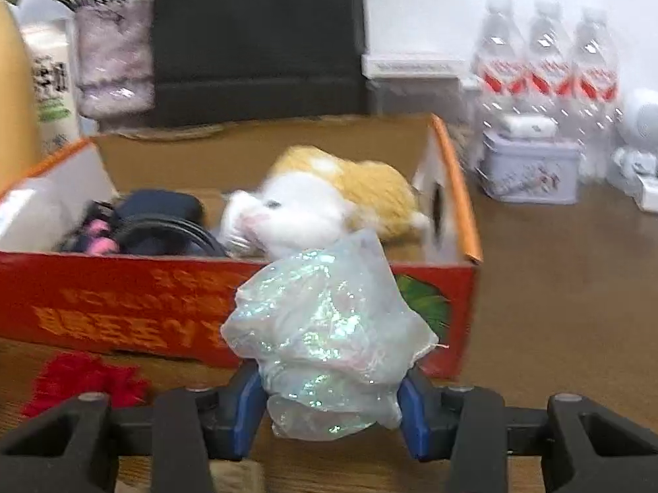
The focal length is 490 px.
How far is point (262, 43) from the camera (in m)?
0.512
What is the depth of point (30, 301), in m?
0.245
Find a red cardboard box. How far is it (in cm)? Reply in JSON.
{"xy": [167, 306], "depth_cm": 23.1}
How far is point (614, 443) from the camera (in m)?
0.073
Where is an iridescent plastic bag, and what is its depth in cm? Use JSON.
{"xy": [328, 327], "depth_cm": 11.9}
